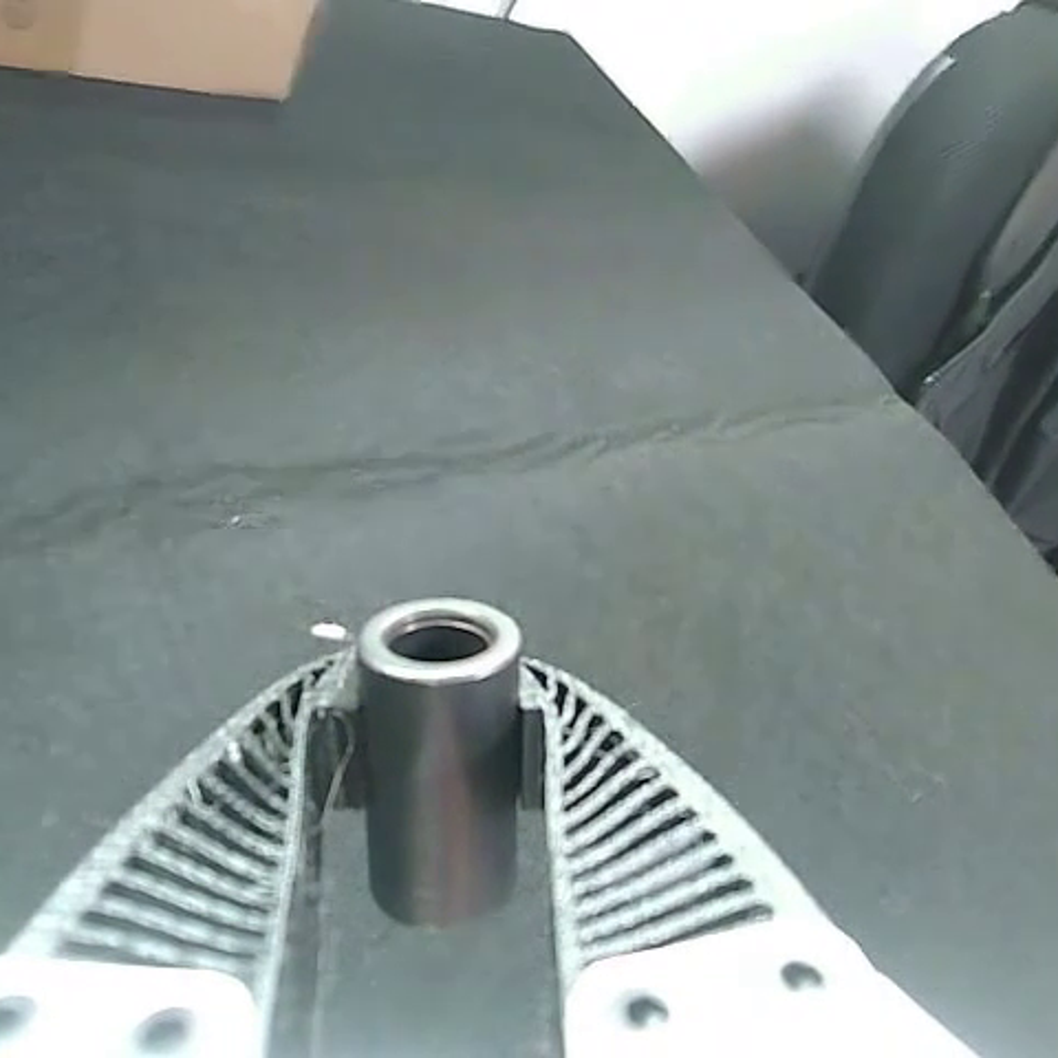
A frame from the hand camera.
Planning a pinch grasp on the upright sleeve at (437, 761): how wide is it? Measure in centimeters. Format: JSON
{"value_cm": 2.1}
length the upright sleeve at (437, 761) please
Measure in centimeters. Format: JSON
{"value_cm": 4.1}
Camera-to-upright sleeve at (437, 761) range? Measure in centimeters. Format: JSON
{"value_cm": 11.8}
